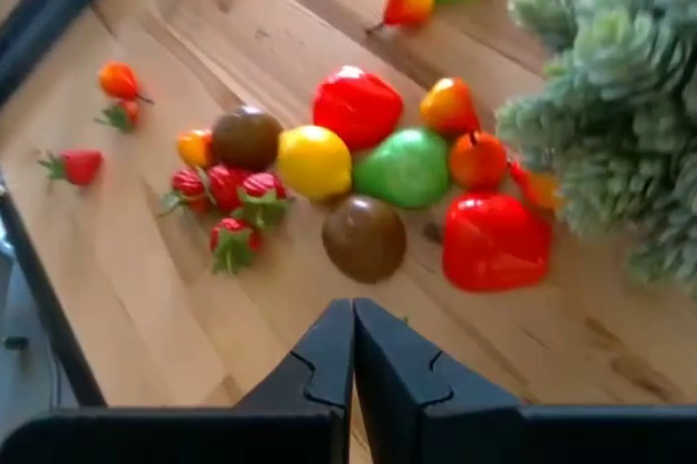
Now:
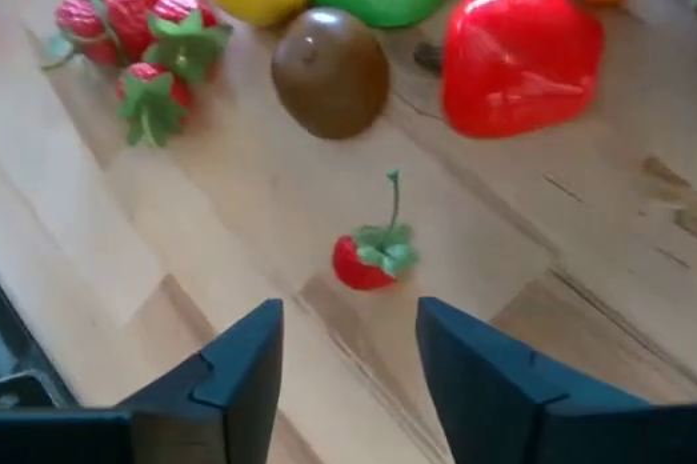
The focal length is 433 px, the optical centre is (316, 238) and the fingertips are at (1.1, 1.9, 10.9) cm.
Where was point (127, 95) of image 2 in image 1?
[219, 242]
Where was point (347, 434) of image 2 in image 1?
out of view
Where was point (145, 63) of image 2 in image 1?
[232, 218]
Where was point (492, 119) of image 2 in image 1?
[478, 279]
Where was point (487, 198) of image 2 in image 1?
[475, 336]
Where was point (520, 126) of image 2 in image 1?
[498, 285]
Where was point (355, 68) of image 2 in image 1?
[382, 238]
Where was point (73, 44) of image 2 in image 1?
[179, 198]
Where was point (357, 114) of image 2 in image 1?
[382, 267]
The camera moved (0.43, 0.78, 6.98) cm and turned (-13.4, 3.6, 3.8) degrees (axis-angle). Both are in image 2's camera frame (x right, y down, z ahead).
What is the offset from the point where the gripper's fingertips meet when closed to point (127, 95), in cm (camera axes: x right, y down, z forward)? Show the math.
In image 1: (219, 242)
Lens distortion: small
Corrected for the turn = (219, 242) rotated by (13.4, -3.6, -3.8) degrees = (184, 146)
Shift in x = 184 - 127 = 57 px
Pixels from centre = 184 - 316 = -132 px
Depth = (focal length * move right - pixels from centre * move ahead) / shift = (433 * 0.43 - (-132) * 6.98) / 57 = (186.19 - (-921.36)) / 57 = 1107.55 / 57 = 19.4 cm
Right of the camera = (x - centre x) * depth / focal length = (127 - 316) * 19.4 / 433 = -8.5 cm
Down from the camera = (y - centre y) * depth / focal length = (95 - 238) * 19.4 / 433 = -6.4 cm
Offset = (right, down, depth) - fingertips = (-8.5, -6.4, 19.4) - (1.1, 1.9, 10.9) = (-9.6, -8.3, 8.5) cm
Would the fingertips close on that exact spot? no
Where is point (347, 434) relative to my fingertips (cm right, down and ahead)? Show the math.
In image 1: out of view, so can't triangulate
Depth by eye: about 18.4 cm
Right of the camera = (x - centre x) * depth / focal length = (347 - 316) * 18.4 / 433 = 1.3 cm
Down from the camera = (y - centre y) * depth / focal length = (434 - 238) * 18.4 / 433 = 8.3 cm
Offset = (right, down, depth) - fingertips = (1.3, 8.3, 18.4) - (1.1, 1.9, 10.9) = (0.2, 6.4, 7.5) cm
Would the fingertips close on that exact spot? no
